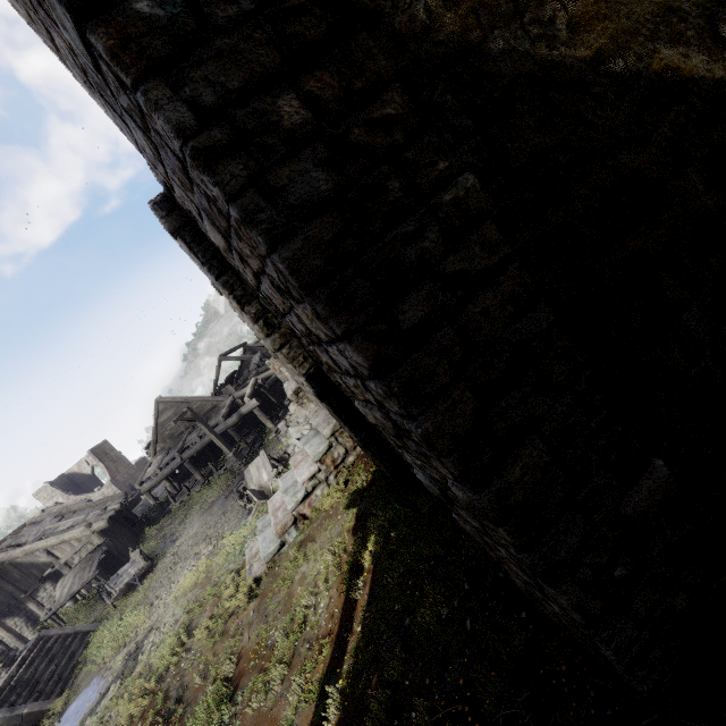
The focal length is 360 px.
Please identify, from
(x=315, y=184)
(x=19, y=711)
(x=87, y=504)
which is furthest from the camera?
(x=87, y=504)

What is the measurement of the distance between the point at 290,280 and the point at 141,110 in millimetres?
1205

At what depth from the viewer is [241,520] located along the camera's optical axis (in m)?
14.7

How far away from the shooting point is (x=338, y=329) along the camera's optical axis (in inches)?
84.4

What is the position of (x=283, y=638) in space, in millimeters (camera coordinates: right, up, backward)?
(-1683, -5790, -7641)

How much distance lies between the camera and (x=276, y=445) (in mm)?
20703

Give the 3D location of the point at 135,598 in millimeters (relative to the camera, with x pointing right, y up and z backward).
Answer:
(-9677, -10015, -15445)

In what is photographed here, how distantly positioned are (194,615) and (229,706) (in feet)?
12.7

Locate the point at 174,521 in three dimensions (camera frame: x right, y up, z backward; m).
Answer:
(-11.72, -9.82, -22.52)

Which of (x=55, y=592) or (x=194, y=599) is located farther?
(x=55, y=592)

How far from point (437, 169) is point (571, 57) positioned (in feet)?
5.85

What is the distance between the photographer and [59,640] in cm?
1474

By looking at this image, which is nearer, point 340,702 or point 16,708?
point 340,702

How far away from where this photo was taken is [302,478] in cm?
1078

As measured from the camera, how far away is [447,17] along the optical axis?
2.55 m

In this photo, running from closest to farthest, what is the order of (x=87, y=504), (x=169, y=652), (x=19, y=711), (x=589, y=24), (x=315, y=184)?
(x=315, y=184) → (x=589, y=24) → (x=169, y=652) → (x=19, y=711) → (x=87, y=504)

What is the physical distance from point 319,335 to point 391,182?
1101 millimetres

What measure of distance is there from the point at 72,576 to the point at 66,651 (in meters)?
8.12

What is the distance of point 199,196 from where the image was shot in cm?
240

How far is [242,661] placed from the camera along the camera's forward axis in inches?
337

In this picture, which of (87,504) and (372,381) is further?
(87,504)

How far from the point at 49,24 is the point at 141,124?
2.63 feet

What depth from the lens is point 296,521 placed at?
10.7 metres
